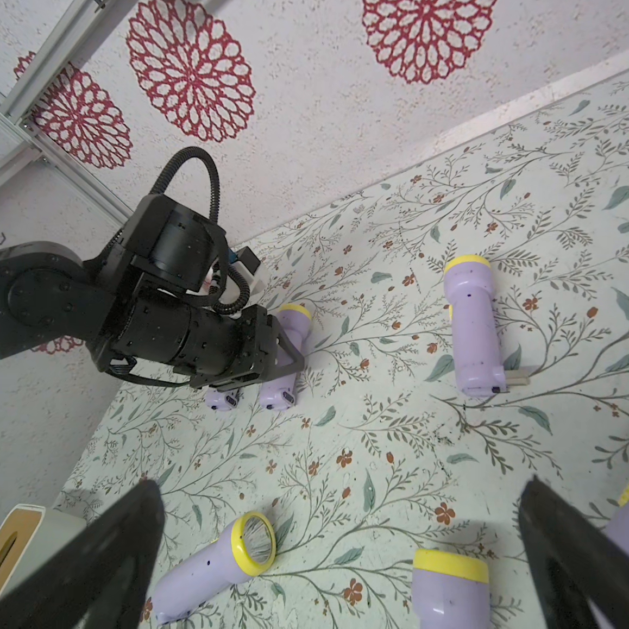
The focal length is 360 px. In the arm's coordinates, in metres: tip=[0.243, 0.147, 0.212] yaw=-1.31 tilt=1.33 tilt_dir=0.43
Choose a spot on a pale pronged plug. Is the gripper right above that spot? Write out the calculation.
Pale pronged plug: at (518, 377)
Spot straight below the gripper: (541, 619)
Error right in the picture ≈ 0.037 m (measured parallel to the ground, though from here the point appears left of the landing spot)
Error up in the picture ≈ 0.134 m
Picture right, in the arm's axes = (cos(yaw), sin(yaw)) = (cos(-1.31), sin(-1.31)) = (0.258, -0.966)
Picture up, in the arm's axes = (-sin(yaw), cos(yaw)) = (0.966, 0.258)
Move = error right * picture right + error up * picture up = 0.037 * (0.258, -0.966) + 0.134 * (0.966, 0.258) = (0.139, -0.001) m
Target = tip + move = (0.243, 0.147) + (0.139, -0.001) = (0.382, 0.146) m
Distance to move = sqrt(0.139^2 + (-0.001)^2) = 0.139 m
Lined up (within 0.02 m)? 0.139 >= 0.02, so no
